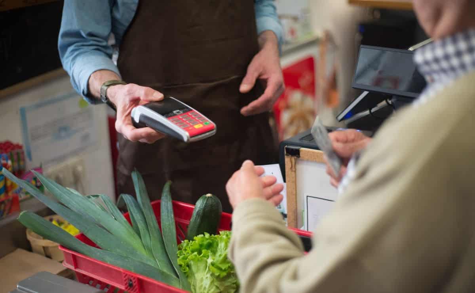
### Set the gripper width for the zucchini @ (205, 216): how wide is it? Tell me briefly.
My estimate is 0.05 m.

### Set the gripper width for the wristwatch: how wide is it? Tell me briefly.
My estimate is 0.05 m.

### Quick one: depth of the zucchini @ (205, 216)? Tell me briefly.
Estimated at 1.35 m.

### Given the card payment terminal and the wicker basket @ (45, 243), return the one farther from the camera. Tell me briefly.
Looks like the wicker basket.

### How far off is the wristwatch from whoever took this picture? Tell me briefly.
Looks like 1.47 m.

